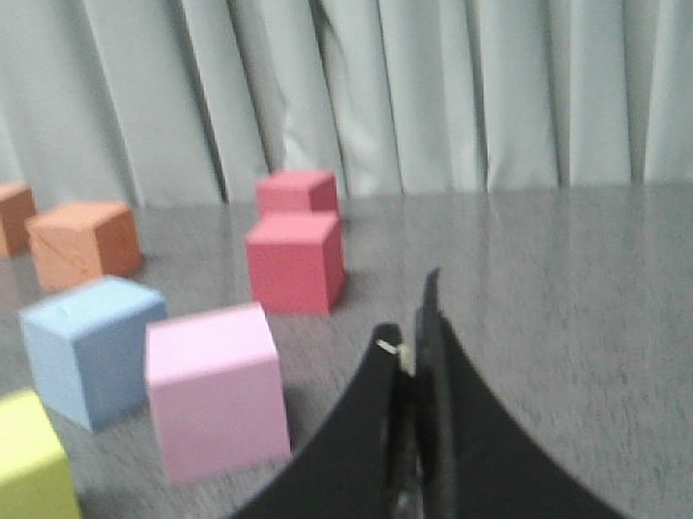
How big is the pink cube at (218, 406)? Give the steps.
Actual span: about 8.4 cm
Opposite edges: (201, 314), (231, 469)
Span in pixels = sqrt((231 - 201)^2 + (469 - 314)^2) = 158 px
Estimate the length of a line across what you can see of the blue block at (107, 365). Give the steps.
Actual span: about 8.7 cm
Opposite edges: (79, 286), (124, 412)
Span in pixels = sqrt((124 - 79)^2 + (412 - 286)^2) = 134 px
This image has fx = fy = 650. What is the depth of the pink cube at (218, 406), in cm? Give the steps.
Distance = focal length * actual span / span in pixels = 650 * 8.4 / 158 = 34.6 cm
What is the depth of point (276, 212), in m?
0.643
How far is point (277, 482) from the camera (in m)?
0.069
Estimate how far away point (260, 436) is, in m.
0.339
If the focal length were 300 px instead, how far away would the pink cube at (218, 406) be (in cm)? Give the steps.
Distance = focal length * actual span / span in pixels = 300 * 8.4 / 158 = 15.9 cm
